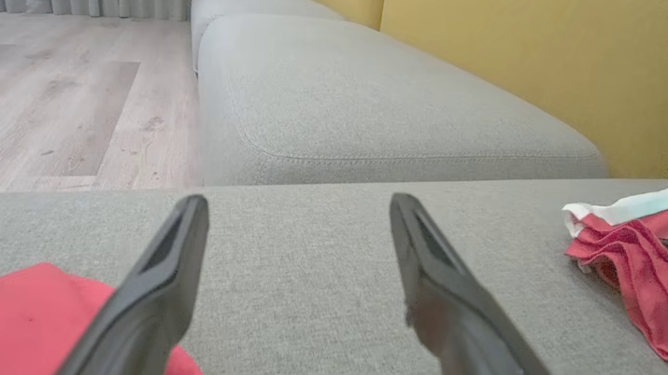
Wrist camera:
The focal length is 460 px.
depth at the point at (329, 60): 33.1 inches
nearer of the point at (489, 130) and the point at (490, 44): The point at (489, 130)
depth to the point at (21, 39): 86.1 inches
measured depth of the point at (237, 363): 8.0 inches
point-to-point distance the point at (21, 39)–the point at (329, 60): 84.9 inches
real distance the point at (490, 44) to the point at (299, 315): 36.8 inches
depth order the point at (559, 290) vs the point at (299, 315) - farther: The point at (559, 290)
